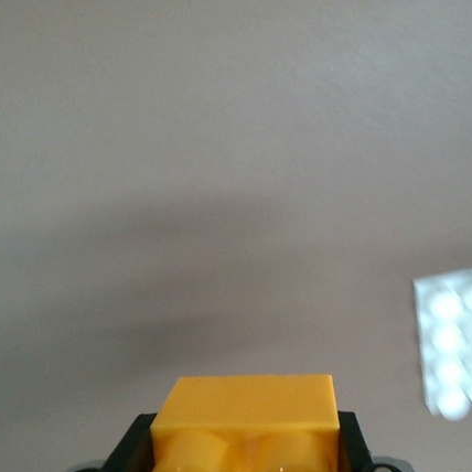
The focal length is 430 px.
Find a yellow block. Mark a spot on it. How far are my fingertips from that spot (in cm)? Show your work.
Where the fingertips would meet: at (247, 431), depth ≈ 16.4 cm
Yellow block: at (247, 446), depth ≈ 13.5 cm
Forward = object depth - fingertip depth = 13.5 - 16.4 = -2.9 cm
Right of the fingertips ≈ 0.2 cm
Down from the fingertips ≈ -0.6 cm
Total distance = √(forward² + right² + down²) = √((-2.9)² + 0.2² + (-0.6)²) = 3.0 cm
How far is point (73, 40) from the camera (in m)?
0.294
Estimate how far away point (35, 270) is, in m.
0.335
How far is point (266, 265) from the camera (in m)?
0.349
